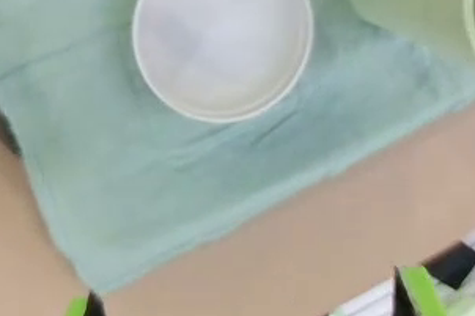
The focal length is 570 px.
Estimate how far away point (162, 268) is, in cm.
43.5
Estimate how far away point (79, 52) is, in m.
0.380
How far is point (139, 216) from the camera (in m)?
0.423
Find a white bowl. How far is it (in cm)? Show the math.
Pixel: (225, 19)
Edges: (132, 30), (312, 30)
Size in the image = 312 - 132 = 180 px
True size ≈ 12.0 cm
Distance from the camera = focal length · true size / size in the image = 570 · 12.0 / 180 = 38.0 cm
